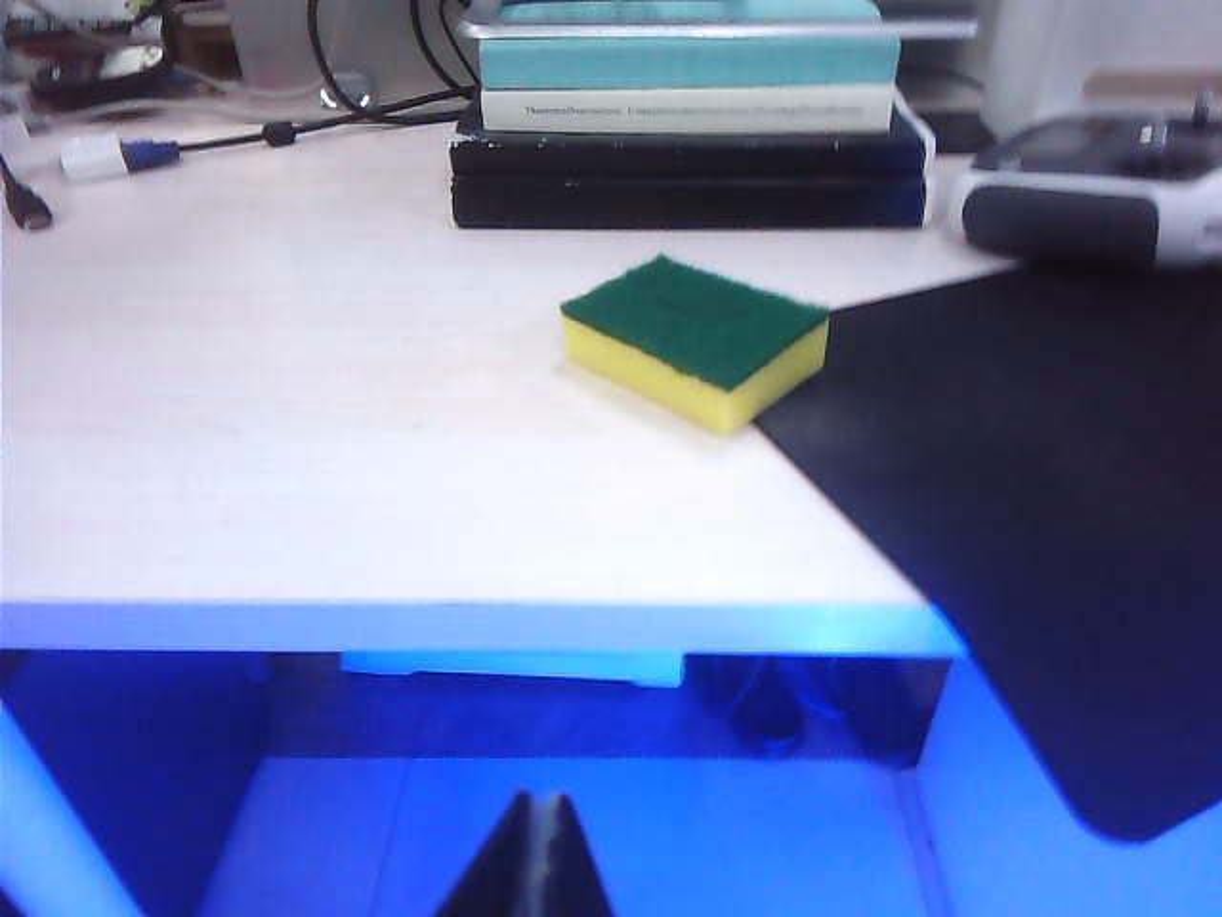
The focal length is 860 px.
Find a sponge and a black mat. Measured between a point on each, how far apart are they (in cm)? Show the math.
Sponge: pixel (697, 342), depth: about 36.8 cm
Black mat: pixel (1032, 497), depth: about 32.2 cm
Gap in the image plane: about 13.6 cm
Depth gap = 36.8 - 32.2 = 4.6 cm
Straight-line distance = sqrt(gap in the image plane^2 + depth gap^2) = sqrt(13.6^2 + 4.6^2) = 14.4 cm
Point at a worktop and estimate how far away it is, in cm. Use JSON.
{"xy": [289, 440], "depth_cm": 36.3}
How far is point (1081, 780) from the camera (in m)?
0.242
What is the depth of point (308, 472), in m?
0.345
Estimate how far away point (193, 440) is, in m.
0.364
